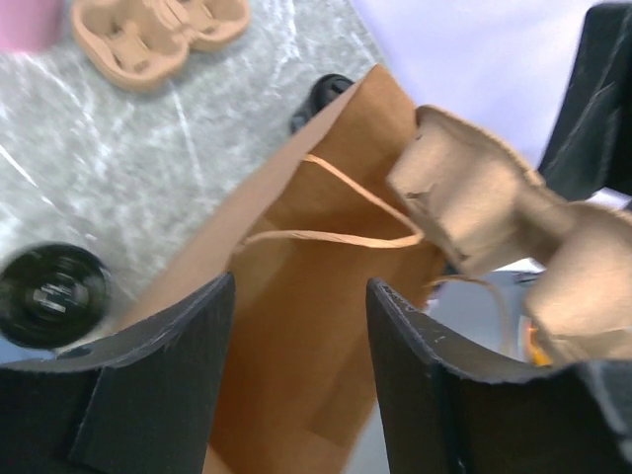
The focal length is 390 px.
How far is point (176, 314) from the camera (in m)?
0.103
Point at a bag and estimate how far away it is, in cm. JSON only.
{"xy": [281, 417], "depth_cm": 25.7}
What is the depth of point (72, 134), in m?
0.429
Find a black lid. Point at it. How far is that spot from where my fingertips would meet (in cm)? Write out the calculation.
Where the fingertips would meet: pixel (299, 285), depth ≈ 14.9 cm
Black lid: pixel (55, 283), depth ≈ 35.1 cm
Forward = object depth - fingertip depth = 35.1 - 14.9 = 20.2 cm
Right of the fingertips ≈ -23.1 cm
Down from the fingertips ≈ 2.3 cm
Distance = √(forward² + right² + down²) = √(20.2² + (-23.1)² + 2.3²) = 30.8 cm
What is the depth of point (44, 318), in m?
0.336
